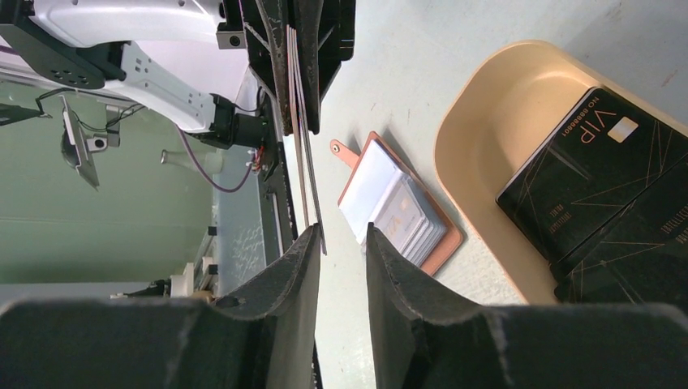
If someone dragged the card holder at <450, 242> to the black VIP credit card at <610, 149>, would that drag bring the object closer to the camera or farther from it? Closer
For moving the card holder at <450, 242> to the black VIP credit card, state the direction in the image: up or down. Up
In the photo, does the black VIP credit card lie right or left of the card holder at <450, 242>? Right
